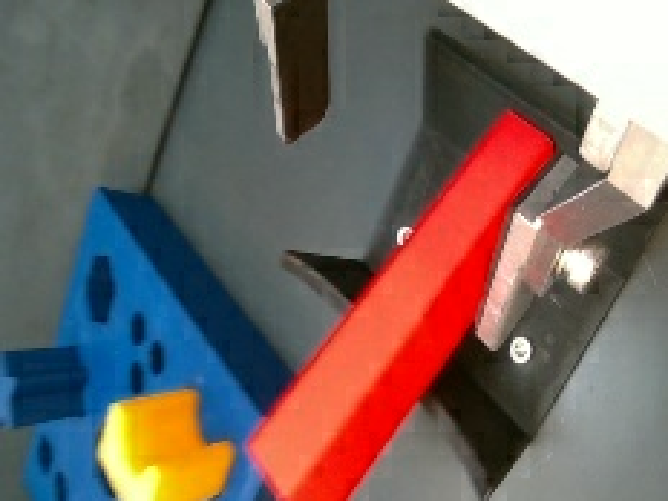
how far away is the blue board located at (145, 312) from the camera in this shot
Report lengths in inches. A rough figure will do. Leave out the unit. 12
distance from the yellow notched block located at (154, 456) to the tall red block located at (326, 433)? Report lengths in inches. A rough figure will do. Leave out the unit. 6
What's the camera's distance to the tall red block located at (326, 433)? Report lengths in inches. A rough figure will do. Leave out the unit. 6
